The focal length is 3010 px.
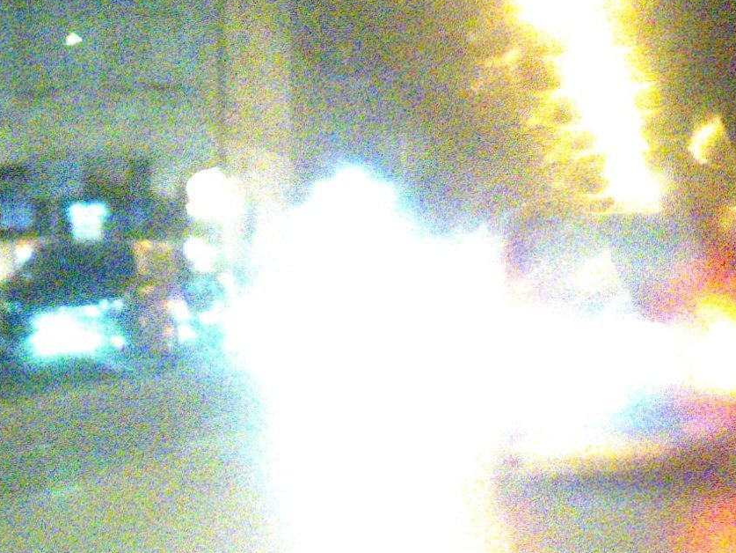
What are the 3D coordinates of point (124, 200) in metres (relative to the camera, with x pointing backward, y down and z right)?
(-64.78, -1.63, -5.24)

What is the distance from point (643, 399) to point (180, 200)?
144ft

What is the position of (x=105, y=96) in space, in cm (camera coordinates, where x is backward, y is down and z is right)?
(-6668, -397, -581)

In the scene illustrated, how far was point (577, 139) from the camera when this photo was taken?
51.3m

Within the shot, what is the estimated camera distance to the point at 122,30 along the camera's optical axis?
66812 millimetres

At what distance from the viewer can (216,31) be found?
6743cm

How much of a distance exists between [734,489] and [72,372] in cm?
1994

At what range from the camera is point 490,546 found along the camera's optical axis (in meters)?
16.8

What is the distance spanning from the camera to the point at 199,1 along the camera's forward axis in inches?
2653

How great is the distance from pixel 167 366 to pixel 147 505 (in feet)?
71.2

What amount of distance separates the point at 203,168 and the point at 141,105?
2.36 meters

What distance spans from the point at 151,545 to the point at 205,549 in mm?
321

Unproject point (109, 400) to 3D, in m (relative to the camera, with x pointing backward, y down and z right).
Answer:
(-39.93, 1.63, -3.44)

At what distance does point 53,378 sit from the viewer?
40222 millimetres

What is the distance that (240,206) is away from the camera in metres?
68.3

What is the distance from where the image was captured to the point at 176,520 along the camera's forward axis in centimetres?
1827

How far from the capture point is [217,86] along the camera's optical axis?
222 feet
